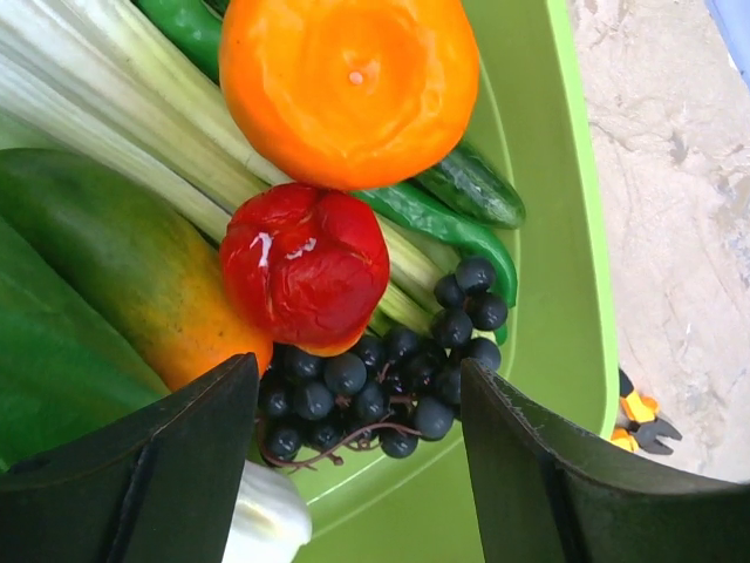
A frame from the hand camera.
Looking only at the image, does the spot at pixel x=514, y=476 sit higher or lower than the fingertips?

Lower.

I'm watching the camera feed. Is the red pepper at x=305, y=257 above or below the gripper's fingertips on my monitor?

Above.

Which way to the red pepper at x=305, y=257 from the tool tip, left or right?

left

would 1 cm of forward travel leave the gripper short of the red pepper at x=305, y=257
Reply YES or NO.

YES.

